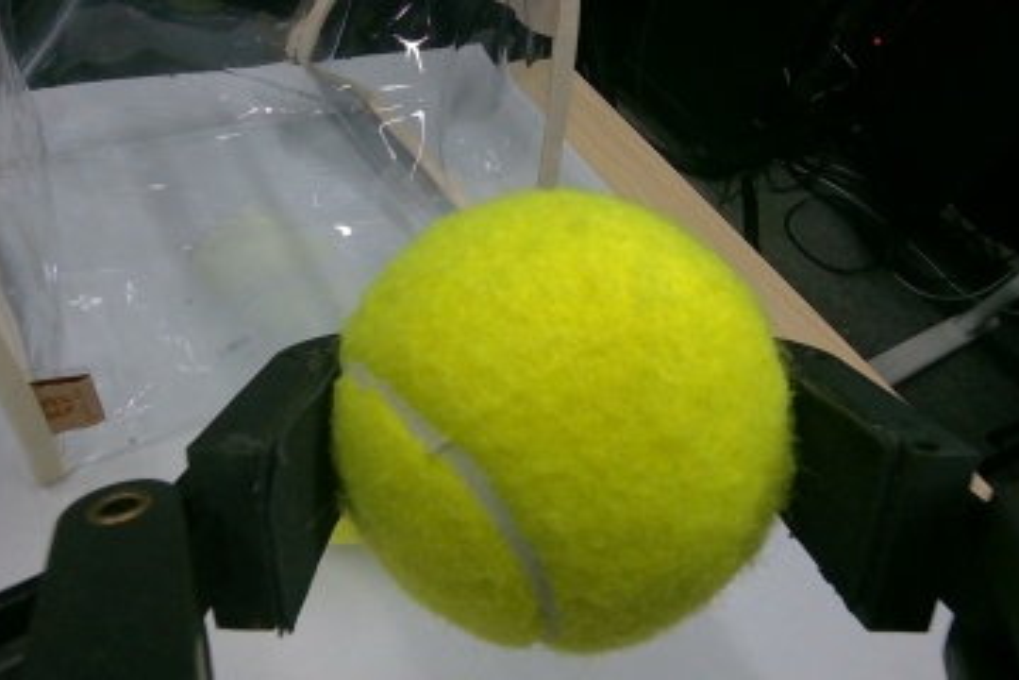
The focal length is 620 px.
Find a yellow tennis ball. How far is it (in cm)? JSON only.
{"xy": [561, 417], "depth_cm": 6.8}
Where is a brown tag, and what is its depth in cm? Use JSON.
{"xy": [66, 395], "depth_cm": 22.1}
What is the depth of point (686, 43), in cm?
144.3
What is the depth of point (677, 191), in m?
0.489
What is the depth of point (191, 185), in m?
0.359
